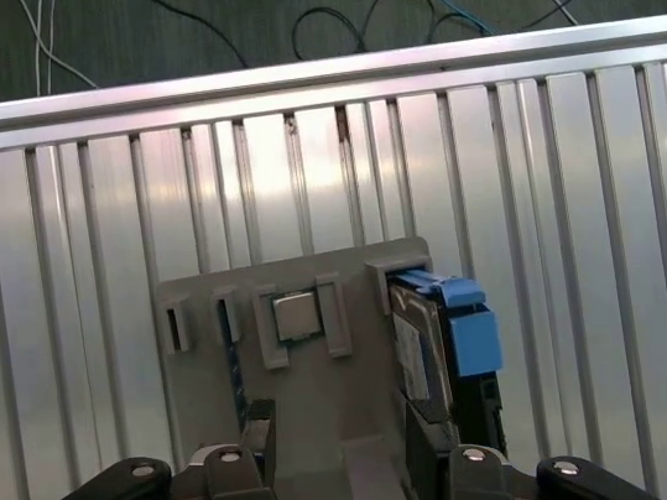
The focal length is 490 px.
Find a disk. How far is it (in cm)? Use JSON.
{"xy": [432, 343], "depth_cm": 23.5}
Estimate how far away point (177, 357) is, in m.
0.366
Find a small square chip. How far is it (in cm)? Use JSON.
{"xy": [296, 316], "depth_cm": 35.7}
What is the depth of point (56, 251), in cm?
37.3
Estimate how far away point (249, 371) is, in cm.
36.6
